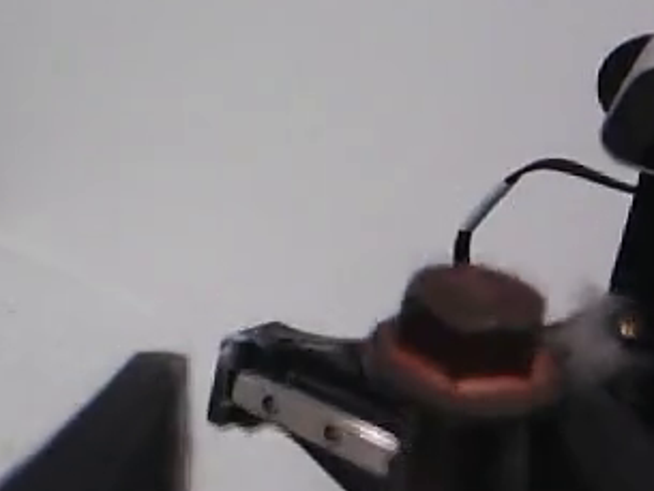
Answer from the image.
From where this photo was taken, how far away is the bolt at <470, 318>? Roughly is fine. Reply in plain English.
Looks like 0.11m.
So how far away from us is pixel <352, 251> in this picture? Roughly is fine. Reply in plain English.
I'd say 0.75m.
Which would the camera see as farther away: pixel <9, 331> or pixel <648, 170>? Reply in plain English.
Pixel <9, 331>, I'd say.
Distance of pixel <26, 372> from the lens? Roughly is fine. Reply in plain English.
Depth: 0.69m.
